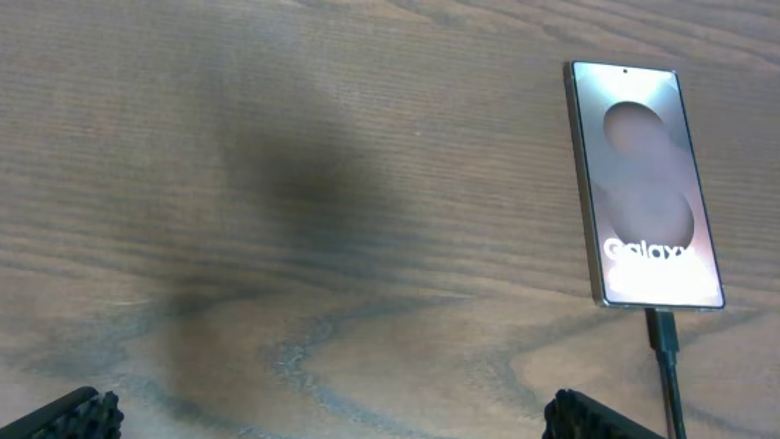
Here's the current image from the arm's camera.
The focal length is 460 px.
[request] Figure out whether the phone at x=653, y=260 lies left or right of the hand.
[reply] right
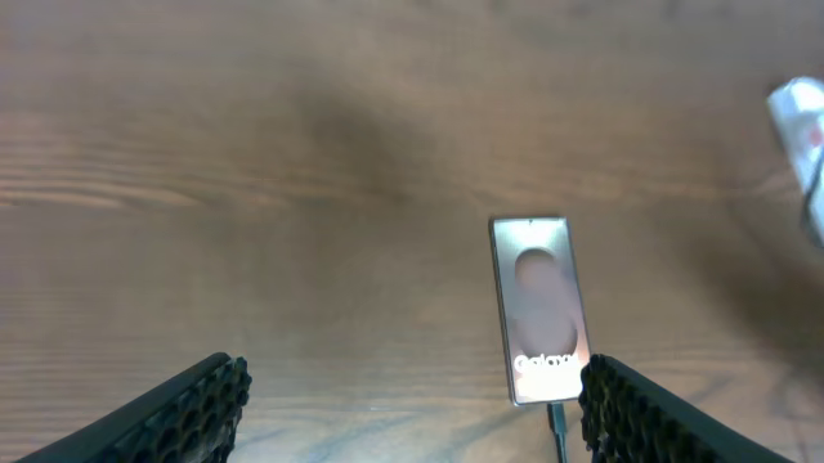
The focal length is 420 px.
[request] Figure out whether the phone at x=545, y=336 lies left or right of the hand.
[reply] right
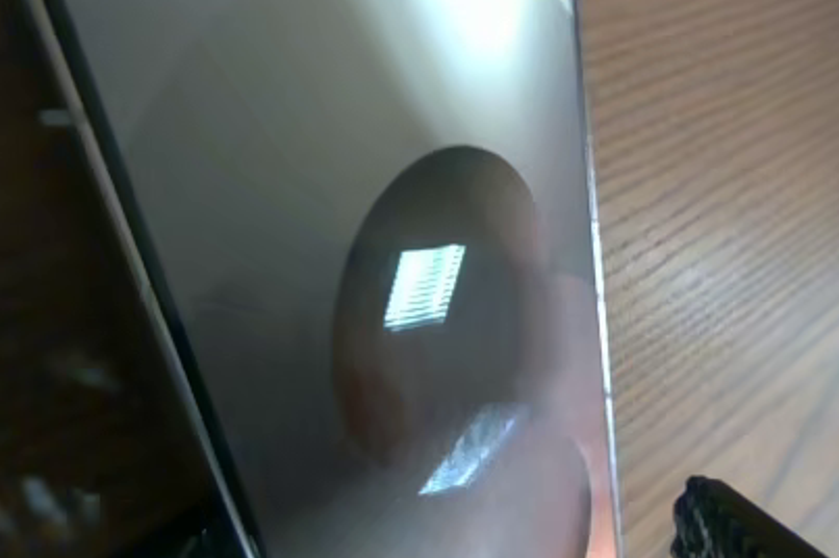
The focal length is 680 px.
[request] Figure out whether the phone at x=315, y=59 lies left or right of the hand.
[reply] left
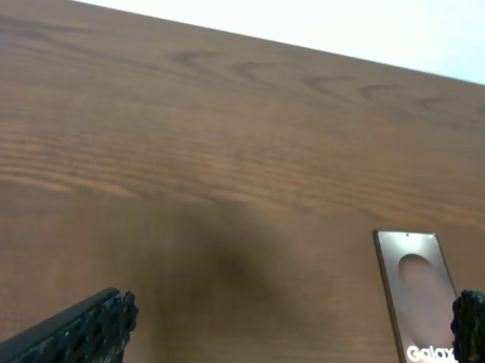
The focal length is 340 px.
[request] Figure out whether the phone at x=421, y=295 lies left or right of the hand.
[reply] right
